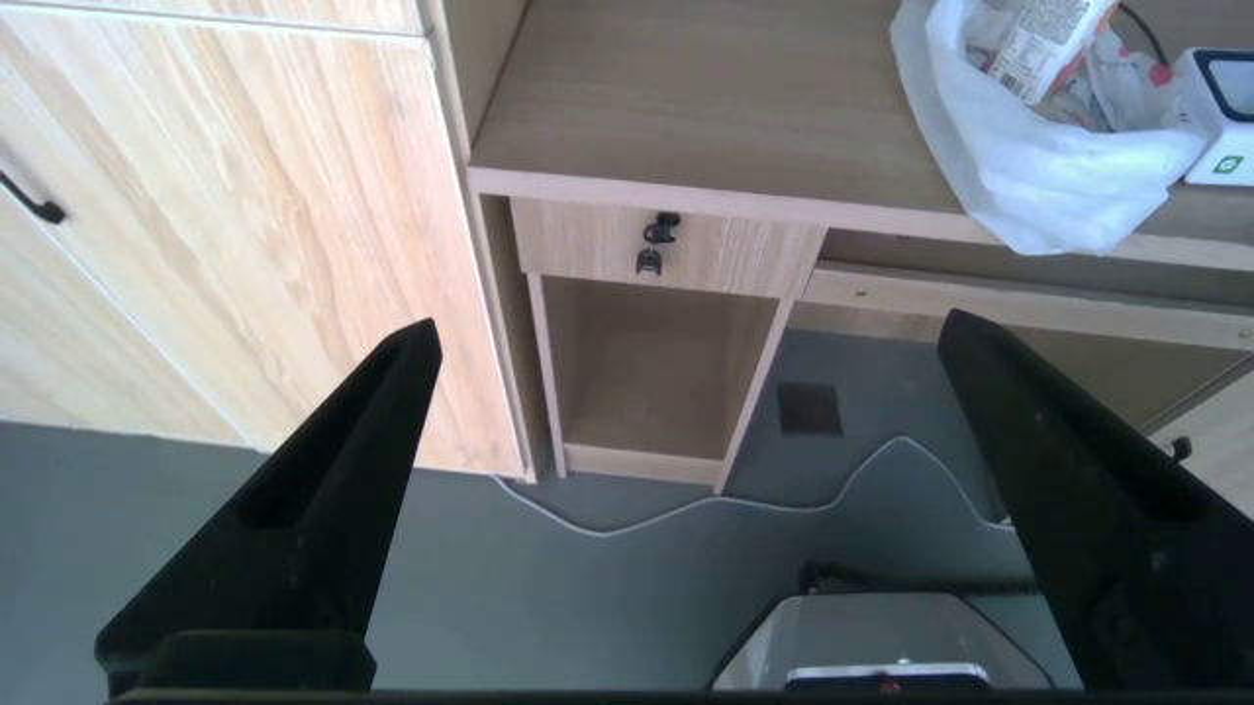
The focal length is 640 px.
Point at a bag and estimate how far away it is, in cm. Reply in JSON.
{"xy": [1061, 185], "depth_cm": 41.0}
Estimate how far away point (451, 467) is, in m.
0.863
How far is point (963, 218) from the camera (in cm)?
45.7
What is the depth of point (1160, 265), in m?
0.538
